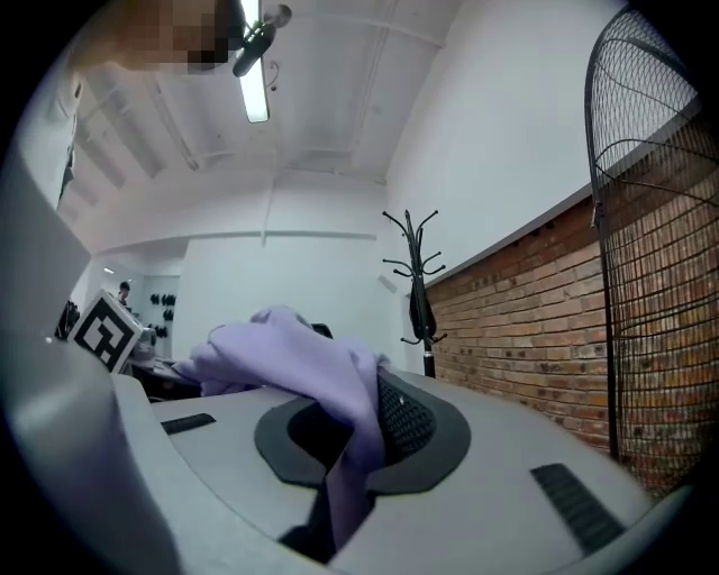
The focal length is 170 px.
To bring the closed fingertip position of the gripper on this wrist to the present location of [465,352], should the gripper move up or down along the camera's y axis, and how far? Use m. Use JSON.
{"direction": "down", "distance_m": 0.379}

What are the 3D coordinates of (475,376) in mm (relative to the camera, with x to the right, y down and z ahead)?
(691, 558, 857)

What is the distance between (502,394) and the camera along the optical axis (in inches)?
25.26

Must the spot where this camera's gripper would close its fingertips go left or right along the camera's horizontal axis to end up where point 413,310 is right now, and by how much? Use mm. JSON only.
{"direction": "right", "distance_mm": 255}

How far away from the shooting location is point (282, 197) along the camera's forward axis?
1.771 m

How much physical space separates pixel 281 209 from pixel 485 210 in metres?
1.920

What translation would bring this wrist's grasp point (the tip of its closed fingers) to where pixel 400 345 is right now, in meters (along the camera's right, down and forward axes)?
(0.352, 0.496, 1.394)

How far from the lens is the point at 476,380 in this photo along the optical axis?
842 mm

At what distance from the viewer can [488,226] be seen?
2.189 feet

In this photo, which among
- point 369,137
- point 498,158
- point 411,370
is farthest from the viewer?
point 369,137

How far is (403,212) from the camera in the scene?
1594 millimetres

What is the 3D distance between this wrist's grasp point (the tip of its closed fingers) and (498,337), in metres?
0.981

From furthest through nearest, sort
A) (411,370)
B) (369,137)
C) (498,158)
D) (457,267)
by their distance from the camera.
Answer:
(369,137) → (411,370) → (457,267) → (498,158)

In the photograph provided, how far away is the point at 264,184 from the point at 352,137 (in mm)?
1214

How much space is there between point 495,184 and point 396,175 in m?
1.432

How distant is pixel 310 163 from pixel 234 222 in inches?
49.18

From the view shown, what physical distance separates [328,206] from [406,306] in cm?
141.4

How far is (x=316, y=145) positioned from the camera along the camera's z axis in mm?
1693

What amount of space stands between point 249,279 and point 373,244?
1.355 metres

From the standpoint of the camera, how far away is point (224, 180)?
1.665 m

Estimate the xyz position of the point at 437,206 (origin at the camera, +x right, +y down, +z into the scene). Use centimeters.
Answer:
(51.3, -55.2, 105.3)

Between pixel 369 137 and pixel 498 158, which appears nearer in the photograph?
pixel 498 158

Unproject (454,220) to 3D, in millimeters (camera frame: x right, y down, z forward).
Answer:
(541, -388, 900)

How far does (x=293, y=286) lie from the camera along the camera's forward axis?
5.156 feet

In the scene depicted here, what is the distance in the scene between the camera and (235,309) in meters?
1.399

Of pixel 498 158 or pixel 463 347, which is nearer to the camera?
pixel 498 158
